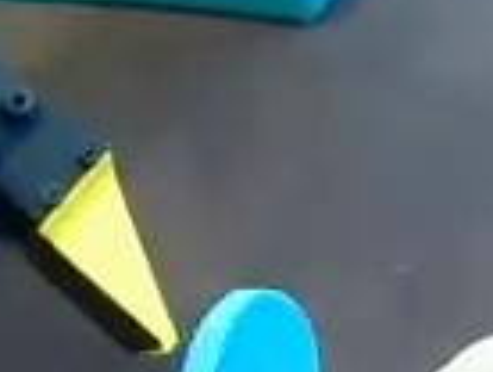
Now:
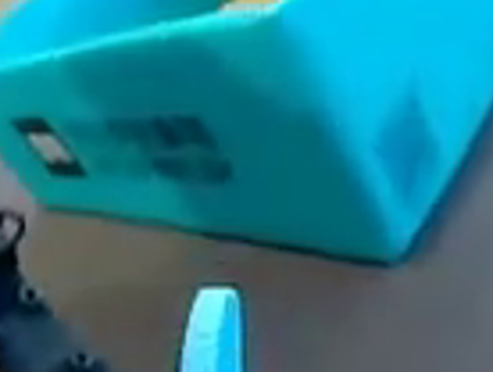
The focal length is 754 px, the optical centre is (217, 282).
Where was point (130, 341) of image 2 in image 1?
hidden
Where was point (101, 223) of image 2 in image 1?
out of view
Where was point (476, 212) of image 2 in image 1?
out of view
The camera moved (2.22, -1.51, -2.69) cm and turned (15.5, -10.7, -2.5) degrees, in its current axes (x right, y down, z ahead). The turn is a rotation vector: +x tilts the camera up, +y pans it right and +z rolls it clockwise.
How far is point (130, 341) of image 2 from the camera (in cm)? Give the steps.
Same point in image 1: hidden, so can't triangulate
Depth ≈ 42.9 cm
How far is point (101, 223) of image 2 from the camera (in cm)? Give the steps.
Same point in image 1: out of view, so can't triangulate
Depth ≈ 54.7 cm
